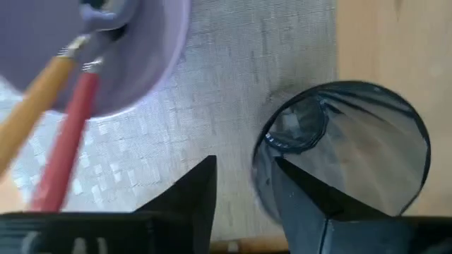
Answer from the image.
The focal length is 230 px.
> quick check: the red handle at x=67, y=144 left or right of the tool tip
The lateral correction needed for the red handle at x=67, y=144 is to the left.
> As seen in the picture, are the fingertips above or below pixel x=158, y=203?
In the picture, the fingertips are above pixel x=158, y=203.
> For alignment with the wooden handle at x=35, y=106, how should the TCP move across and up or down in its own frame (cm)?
In the tool frame, pointing the fingers straight at the wooden handle at x=35, y=106 calls for a shift of 12.0 centimeters to the left and 2.3 centimeters up.
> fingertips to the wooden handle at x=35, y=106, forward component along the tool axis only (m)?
Measured along the approach axis, the fingertips are short of the wooden handle at x=35, y=106 by 0.029 meters.
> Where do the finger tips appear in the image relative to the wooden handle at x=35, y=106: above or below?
In the image, the finger tips are below the wooden handle at x=35, y=106.
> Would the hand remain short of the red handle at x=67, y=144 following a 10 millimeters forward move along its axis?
Yes.
